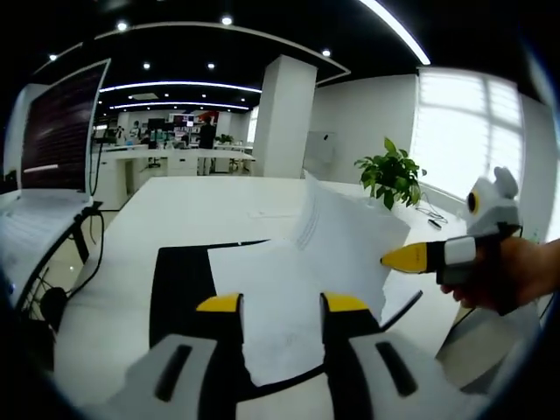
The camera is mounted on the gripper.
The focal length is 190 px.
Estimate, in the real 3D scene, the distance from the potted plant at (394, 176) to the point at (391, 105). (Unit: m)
2.32
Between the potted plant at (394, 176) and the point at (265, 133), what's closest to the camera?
potted plant at (394, 176)
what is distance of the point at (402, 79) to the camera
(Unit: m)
1.85
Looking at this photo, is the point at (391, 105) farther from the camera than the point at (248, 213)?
yep
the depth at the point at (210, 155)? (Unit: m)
2.25
